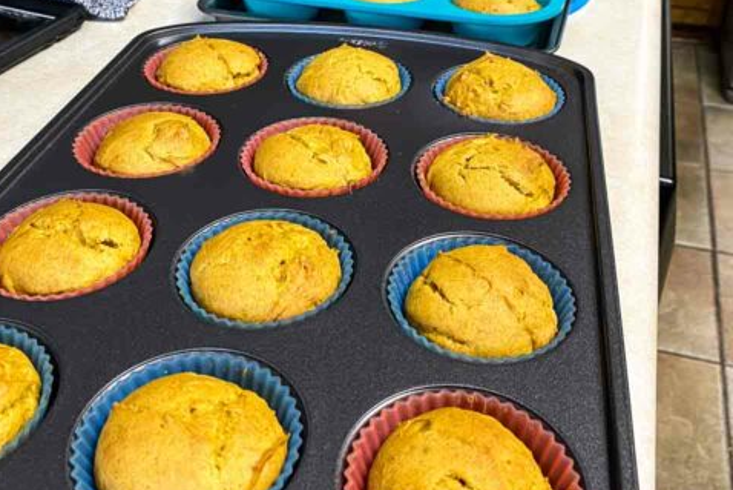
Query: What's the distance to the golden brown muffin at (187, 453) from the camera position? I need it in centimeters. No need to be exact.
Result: Roughly 34 centimeters
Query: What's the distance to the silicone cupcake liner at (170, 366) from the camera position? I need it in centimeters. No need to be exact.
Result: Roughly 37 centimeters
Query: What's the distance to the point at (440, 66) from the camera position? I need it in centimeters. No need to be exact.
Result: Roughly 51 centimeters
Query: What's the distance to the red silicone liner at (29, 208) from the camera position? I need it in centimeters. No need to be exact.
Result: Roughly 43 centimeters
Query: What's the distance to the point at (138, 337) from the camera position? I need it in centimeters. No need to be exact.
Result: Roughly 37 centimeters
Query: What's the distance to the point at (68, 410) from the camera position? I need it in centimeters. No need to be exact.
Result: Roughly 35 centimeters
